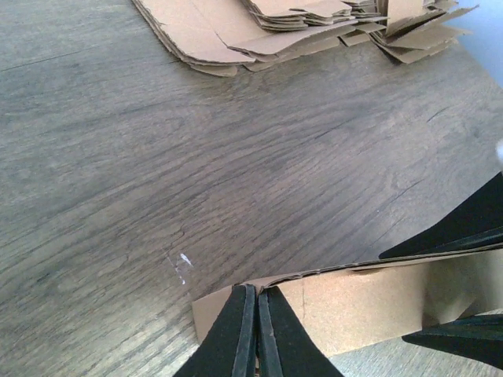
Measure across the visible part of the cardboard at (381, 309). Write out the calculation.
Actual span ≈ 2.9 cm
Opposite edges: (374, 262), (386, 339)
Span in pixels = √((386 − 374)² + (339 − 262)²) = 78 px
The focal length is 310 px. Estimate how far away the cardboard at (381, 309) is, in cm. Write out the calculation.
Distance = focal length × actual span / span in pixels = 310 × 2.9 / 78 = 11.5 cm
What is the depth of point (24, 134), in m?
0.238
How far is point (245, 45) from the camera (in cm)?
34.1
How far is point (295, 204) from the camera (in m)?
0.292
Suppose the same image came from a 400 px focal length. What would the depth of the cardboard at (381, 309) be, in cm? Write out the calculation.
Distance = focal length × actual span / span in pixels = 400 × 2.9 / 78 = 14.9 cm
